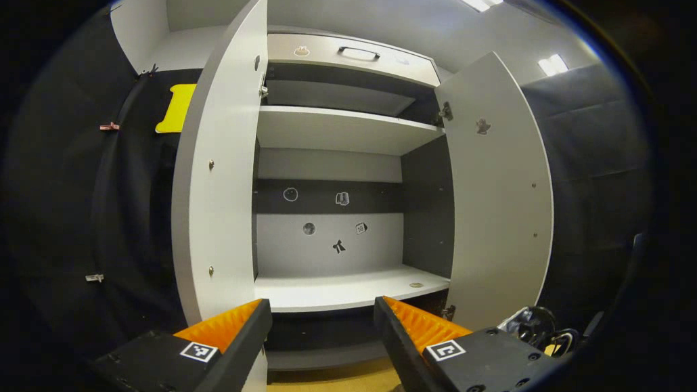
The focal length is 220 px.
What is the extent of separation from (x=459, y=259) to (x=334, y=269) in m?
0.395

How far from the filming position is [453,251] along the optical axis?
48.9 cm

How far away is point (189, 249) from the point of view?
0.345 feet

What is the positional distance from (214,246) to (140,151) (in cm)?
93.0

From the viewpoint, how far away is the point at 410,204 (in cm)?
71.8

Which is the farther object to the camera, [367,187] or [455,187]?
[367,187]

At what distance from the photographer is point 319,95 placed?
24.43 inches

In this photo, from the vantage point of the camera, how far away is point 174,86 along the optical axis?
2.232ft

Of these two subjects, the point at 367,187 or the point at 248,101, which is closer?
the point at 248,101

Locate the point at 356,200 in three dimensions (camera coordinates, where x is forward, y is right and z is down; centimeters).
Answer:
(71.7, 2.6, 1.5)

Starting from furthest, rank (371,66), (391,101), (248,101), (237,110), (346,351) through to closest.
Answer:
(391,101)
(371,66)
(346,351)
(248,101)
(237,110)

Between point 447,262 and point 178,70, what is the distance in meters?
1.539

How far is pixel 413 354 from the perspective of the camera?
74mm

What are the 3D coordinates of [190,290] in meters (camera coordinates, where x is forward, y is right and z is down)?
(0.101, -0.102, 0.071)

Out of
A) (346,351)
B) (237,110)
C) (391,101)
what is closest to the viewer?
(237,110)

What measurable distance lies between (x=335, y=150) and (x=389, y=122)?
10.58 inches

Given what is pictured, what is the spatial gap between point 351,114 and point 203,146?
395mm

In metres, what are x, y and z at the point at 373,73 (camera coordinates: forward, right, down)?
(0.498, 0.080, -0.375)

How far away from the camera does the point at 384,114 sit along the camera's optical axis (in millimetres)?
765

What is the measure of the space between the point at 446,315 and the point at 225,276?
1.716 feet

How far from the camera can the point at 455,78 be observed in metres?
0.447

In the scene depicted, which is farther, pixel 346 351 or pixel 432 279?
pixel 432 279

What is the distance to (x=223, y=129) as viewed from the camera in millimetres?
174
